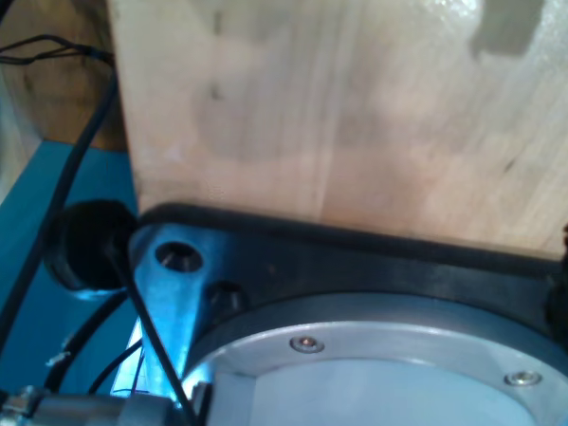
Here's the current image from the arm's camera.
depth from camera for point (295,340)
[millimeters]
143 millimeters
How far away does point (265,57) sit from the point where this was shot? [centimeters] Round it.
10 centimeters
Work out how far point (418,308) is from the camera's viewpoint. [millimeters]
132 millimeters
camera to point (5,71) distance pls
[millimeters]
1166 millimeters
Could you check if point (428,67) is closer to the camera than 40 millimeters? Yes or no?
no
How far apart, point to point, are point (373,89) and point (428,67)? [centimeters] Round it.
1 centimeter
